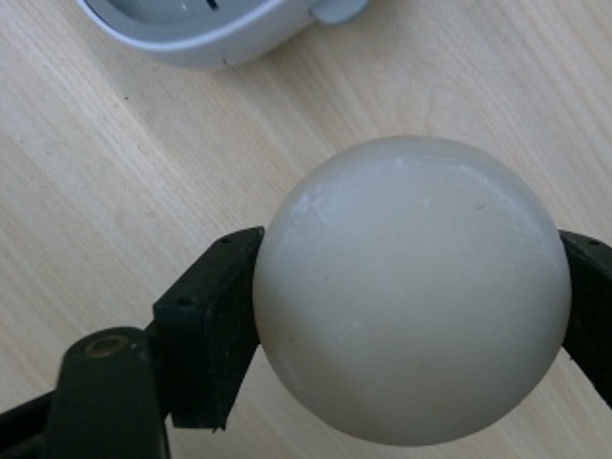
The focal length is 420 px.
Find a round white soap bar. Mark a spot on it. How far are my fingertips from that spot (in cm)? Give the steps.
Where the fingertips would meet: at (401, 253), depth ≈ 11.2 cm
Round white soap bar: at (412, 291), depth ≈ 7.6 cm
Forward = object depth − fingertip depth = 7.6 − 11.2 = -3.6 cm
Right of the fingertips ≈ -0.1 cm
Down from the fingertips ≈ 0.5 cm
Distance = √(forward² + right² + down²) = √((-3.6)² + (-0.1)² + 0.5²) = 3.6 cm
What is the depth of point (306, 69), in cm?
17.2
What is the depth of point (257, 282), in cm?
8.2
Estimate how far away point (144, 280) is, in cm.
17.7
